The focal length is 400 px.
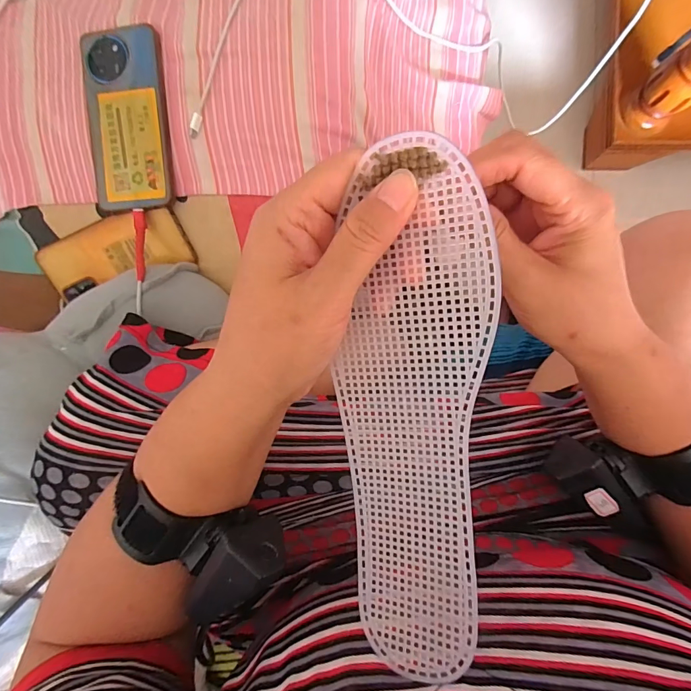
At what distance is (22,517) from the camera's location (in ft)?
1.044

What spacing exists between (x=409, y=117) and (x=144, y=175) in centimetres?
28.4

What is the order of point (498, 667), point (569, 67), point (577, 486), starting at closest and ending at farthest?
1. point (498, 667)
2. point (577, 486)
3. point (569, 67)

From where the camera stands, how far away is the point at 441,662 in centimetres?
18.1

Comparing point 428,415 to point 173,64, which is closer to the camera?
point 428,415

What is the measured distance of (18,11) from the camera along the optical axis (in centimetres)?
40.1

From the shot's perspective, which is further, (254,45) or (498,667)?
(254,45)

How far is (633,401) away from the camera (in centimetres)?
21.7

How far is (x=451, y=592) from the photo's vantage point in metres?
0.185

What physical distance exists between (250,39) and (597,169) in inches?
28.69

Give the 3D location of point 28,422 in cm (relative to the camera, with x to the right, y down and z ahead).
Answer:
(-27.0, 6.6, 34.0)

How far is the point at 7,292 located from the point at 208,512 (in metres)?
0.466

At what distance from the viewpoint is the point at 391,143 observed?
0.162 m

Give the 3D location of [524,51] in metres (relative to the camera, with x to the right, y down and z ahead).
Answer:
(0.362, -0.596, 0.810)

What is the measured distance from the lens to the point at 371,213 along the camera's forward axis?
160 mm

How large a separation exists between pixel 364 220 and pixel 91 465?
0.250 m

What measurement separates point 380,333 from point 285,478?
157 millimetres

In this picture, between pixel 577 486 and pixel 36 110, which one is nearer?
pixel 577 486

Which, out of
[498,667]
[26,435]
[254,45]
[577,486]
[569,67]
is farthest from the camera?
[569,67]

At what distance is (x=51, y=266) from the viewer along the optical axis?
43.2cm

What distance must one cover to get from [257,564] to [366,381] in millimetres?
107

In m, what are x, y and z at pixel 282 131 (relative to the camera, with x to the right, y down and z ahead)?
(-0.062, -0.210, 0.393)

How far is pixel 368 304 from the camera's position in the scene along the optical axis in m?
0.186
